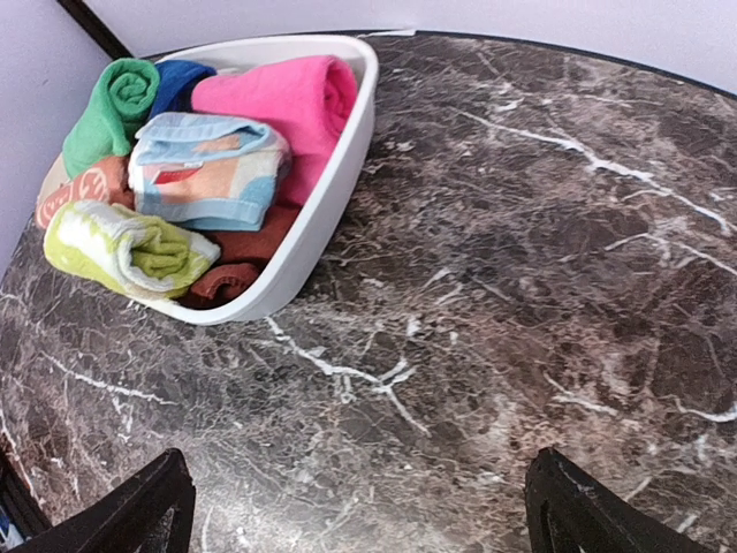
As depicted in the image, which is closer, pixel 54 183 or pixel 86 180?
pixel 86 180

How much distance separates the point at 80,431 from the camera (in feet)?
1.120

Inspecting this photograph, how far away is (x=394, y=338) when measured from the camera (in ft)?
0.930

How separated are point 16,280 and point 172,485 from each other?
0.669 meters

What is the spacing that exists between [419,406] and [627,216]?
0.219 meters

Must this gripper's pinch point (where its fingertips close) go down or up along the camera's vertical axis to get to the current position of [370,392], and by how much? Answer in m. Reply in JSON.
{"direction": "down", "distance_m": 0.030}

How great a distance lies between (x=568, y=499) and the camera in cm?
7.2

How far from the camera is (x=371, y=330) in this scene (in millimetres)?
291

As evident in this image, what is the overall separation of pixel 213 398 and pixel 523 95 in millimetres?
394

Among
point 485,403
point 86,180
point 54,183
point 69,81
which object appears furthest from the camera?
point 69,81

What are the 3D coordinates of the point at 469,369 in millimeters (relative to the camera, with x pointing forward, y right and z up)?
(260, 77, -63)

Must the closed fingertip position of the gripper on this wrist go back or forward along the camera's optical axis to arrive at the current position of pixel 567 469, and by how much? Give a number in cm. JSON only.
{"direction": "back", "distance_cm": 1.7}

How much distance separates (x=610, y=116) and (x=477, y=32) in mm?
192

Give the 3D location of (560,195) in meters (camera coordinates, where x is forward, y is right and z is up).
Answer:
(0.283, 0.162, 0.066)

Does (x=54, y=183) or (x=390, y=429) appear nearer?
(x=390, y=429)

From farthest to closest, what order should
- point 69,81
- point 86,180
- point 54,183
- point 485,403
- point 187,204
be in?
point 69,81 > point 54,183 > point 86,180 > point 187,204 > point 485,403

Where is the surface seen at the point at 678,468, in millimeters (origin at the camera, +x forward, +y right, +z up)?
(186, 220, -131)

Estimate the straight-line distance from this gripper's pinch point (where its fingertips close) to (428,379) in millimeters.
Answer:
180

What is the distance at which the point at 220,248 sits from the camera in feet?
0.939

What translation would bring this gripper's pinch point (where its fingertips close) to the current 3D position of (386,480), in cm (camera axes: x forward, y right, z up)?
(15.4, 1.9, -8.8)

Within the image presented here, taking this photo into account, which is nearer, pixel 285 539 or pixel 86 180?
pixel 285 539

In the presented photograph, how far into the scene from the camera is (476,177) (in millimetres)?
311

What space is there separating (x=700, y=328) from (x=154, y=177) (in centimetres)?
43.3

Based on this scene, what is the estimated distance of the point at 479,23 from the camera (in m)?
0.375

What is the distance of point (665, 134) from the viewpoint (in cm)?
27.0

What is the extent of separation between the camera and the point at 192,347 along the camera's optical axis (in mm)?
333

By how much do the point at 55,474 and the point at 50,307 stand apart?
22.6 cm
